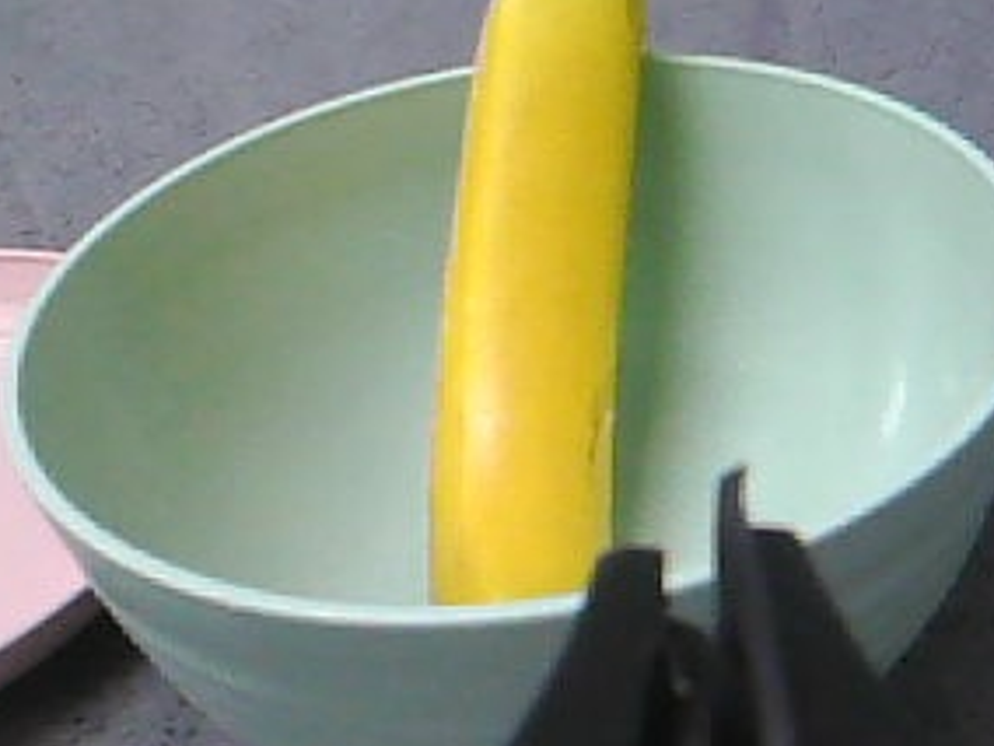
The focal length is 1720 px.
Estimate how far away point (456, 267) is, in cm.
38.3
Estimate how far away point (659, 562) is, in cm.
10.7
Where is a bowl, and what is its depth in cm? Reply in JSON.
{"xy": [218, 383], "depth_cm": 38.7}
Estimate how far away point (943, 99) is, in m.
0.61
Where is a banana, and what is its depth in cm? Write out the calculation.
Pixel: (537, 243)
Opposite edges: (453, 243), (624, 254)
Size in the image = sqrt((624 - 453)^2 + (254 - 243)^2) = 171 px
Real size ≈ 3.8 cm
Depth = focal length * real size / size in the image = 1720 * 3.8 / 171 = 38.2 cm
